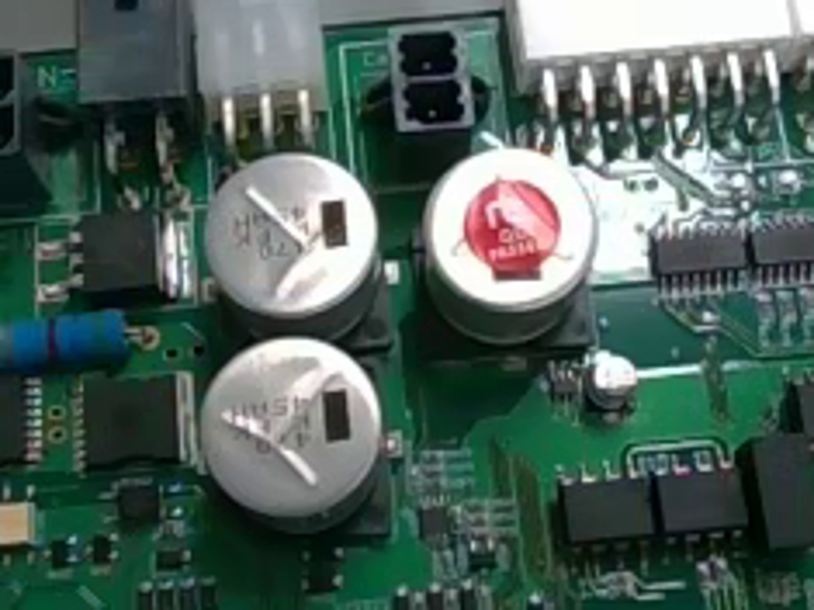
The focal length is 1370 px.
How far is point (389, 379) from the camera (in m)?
0.150
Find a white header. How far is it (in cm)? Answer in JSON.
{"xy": [264, 39], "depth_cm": 15.2}
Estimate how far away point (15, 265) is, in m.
0.154
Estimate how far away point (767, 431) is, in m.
0.147
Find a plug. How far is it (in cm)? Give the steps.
Location: (129, 39)
Edge pixels: (78, 45), (192, 36)
Size in the image = sqrt((192 - 78)^2 + (45 - 36)^2) = 114 px
Physical size: about 1.2 cm
Depth = focal length * physical size / size in the image = 1370 * 1.2 / 114 = 14.4 cm
